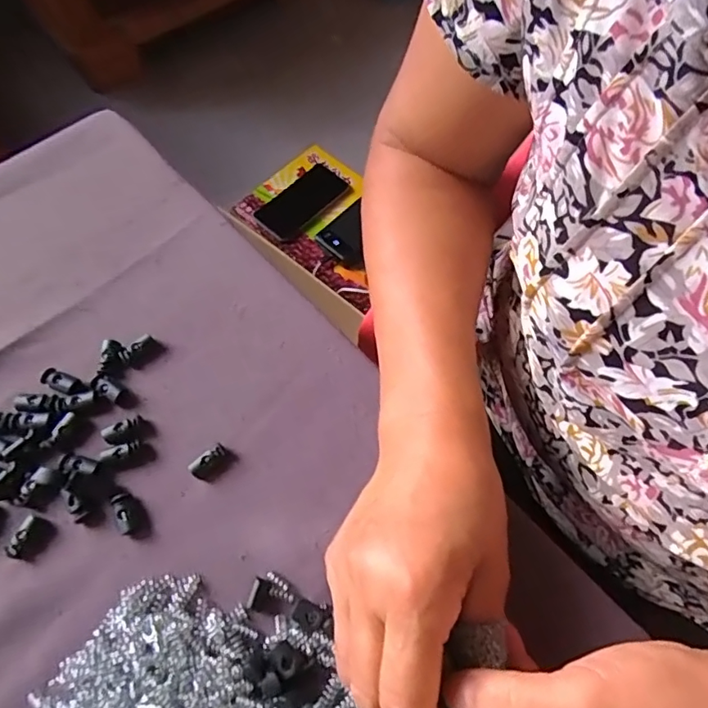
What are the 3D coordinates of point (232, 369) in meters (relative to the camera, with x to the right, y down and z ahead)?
(-0.071, 0.010, 0.313)

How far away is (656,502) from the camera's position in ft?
0.770

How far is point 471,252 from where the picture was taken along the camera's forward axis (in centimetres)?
30.2

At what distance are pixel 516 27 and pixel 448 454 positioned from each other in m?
0.182

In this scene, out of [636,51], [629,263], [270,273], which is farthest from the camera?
[270,273]

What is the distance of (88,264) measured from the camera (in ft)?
1.142

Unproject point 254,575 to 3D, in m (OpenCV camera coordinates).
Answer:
(-0.049, 0.113, 0.262)

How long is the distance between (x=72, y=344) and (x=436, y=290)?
223mm

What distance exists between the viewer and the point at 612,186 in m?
0.175

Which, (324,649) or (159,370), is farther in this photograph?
(159,370)

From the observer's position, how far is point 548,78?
18.8cm

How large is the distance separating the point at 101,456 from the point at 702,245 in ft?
0.991

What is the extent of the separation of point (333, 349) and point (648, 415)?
0.588ft

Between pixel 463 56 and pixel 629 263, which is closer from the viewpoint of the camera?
pixel 629 263

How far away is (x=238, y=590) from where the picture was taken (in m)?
0.260

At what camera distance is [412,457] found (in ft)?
0.759

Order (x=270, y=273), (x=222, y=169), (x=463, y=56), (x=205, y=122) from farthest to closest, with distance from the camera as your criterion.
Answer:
1. (x=222, y=169)
2. (x=205, y=122)
3. (x=270, y=273)
4. (x=463, y=56)

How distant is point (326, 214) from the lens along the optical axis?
0.884 metres

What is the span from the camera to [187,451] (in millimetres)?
293

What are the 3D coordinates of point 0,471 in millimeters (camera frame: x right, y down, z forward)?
(-186, 63, 289)

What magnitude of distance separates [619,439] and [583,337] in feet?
0.228

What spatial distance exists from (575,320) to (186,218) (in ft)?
0.884

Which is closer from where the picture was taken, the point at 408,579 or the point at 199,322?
the point at 408,579
